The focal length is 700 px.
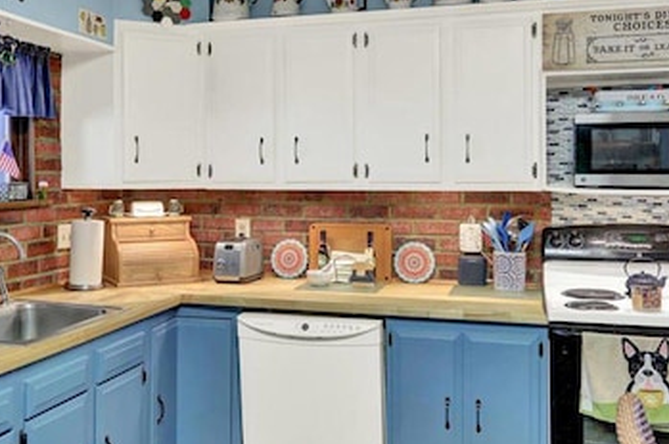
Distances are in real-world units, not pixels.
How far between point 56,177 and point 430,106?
5.80 ft

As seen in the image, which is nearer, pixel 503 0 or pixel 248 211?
pixel 503 0

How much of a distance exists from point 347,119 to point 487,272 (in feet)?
3.22

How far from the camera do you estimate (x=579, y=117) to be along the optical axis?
9.92ft

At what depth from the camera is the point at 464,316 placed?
9.24 ft

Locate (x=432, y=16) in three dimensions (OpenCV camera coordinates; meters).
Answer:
(0.43, -0.92, 3.08)

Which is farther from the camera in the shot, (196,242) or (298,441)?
(196,242)

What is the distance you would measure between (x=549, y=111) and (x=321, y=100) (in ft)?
3.46

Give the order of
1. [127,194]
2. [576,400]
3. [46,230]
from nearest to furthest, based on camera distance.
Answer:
[576,400] < [46,230] < [127,194]

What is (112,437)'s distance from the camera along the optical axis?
2687mm

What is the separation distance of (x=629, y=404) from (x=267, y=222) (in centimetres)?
242

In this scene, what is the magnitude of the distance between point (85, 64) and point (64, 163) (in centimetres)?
48

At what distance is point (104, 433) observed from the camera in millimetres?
2636

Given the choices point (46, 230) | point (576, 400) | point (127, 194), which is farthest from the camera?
point (127, 194)

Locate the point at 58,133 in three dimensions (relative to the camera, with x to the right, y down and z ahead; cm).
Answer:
(-131, -43, 327)

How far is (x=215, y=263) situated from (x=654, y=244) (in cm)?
197

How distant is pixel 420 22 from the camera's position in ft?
10.1

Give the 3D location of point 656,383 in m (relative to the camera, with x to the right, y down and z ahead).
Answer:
(1.15, 0.57, 2.60)

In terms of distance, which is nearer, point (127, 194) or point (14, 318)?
point (14, 318)

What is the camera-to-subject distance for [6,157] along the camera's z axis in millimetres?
2967

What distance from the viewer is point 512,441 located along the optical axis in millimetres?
2816

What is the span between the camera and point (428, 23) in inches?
121

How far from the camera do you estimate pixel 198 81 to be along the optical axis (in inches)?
132
